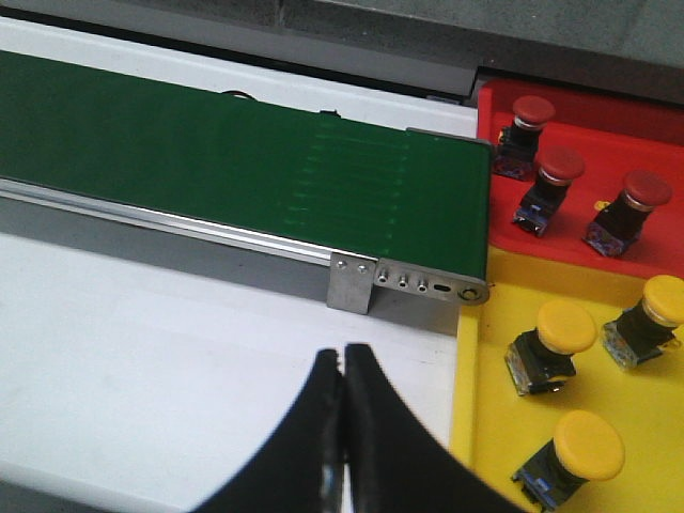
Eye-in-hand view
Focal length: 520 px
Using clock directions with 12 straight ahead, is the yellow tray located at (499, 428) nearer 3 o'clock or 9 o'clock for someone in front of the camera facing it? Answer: 9 o'clock
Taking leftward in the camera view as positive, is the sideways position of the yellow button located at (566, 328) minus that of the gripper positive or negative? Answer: negative
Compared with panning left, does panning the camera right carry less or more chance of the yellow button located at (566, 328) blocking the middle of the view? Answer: more
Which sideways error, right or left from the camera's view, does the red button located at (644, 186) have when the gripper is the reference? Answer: right
